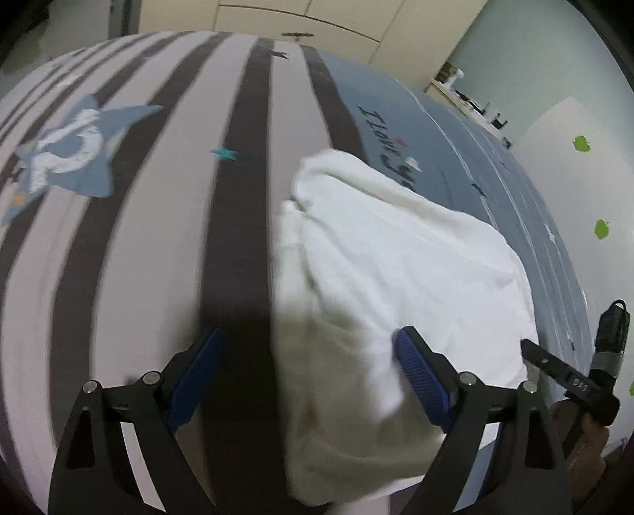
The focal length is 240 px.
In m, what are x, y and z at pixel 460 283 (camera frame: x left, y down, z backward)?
(-0.111, 0.016, -0.155)

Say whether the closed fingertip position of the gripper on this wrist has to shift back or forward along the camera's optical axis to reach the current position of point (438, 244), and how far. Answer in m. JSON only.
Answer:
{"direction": "forward", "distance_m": 0.034}

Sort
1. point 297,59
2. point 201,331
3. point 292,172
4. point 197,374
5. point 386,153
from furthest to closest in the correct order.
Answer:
1. point 297,59
2. point 386,153
3. point 292,172
4. point 201,331
5. point 197,374

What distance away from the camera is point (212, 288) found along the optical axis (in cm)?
11.8

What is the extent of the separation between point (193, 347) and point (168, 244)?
6.2 centimetres

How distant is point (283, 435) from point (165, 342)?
72 mm

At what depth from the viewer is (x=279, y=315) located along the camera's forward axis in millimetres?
122

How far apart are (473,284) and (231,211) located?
182mm

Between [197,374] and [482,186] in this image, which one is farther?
[482,186]

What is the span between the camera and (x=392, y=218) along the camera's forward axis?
16.3 centimetres

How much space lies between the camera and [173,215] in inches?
4.99

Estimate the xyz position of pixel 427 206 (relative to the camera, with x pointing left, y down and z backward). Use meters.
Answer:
(-0.091, -0.043, -0.171)

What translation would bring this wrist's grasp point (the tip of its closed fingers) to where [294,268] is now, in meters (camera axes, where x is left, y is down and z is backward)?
(0.008, -0.031, -0.003)

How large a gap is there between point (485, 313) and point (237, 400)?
181 mm

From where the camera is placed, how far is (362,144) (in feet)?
0.75

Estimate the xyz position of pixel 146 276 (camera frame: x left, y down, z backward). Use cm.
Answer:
(8.6, 0.8, -10.6)

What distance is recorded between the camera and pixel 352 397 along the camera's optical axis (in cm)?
10.3

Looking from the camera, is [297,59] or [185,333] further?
[297,59]

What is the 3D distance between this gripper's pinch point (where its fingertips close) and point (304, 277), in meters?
0.03

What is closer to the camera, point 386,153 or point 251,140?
point 251,140

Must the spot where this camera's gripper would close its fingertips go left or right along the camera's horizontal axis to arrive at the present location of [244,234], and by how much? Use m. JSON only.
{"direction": "left", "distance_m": 0.038}

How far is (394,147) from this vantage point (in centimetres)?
25.3

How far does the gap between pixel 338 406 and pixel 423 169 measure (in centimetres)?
26.5

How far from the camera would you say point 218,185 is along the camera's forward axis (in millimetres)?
147

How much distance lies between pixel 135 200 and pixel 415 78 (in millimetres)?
1378

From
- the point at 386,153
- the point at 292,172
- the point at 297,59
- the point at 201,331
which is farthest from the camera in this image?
the point at 297,59

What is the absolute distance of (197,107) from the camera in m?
0.18
